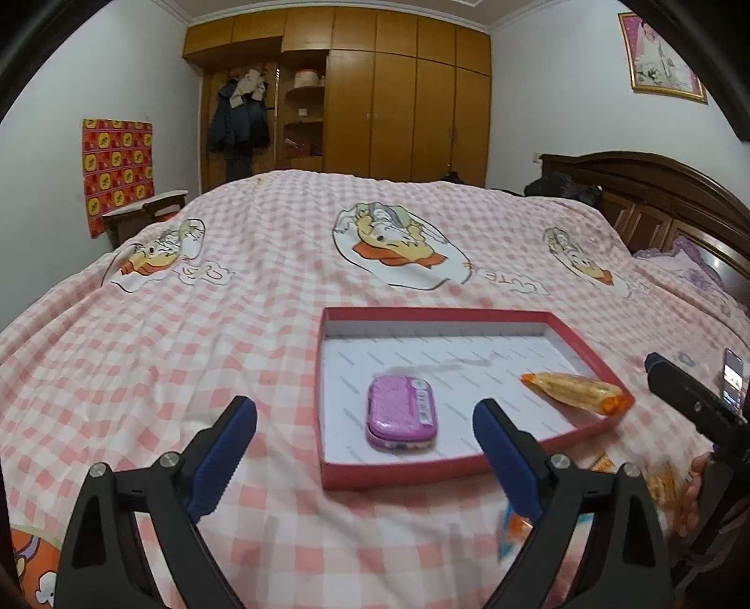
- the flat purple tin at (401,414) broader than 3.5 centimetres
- Yes
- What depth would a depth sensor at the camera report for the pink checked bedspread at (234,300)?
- Approx. 33.9 centimetres
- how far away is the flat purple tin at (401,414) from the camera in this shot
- Approx. 18.5 centimetres
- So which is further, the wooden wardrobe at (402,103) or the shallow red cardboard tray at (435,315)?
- The wooden wardrobe
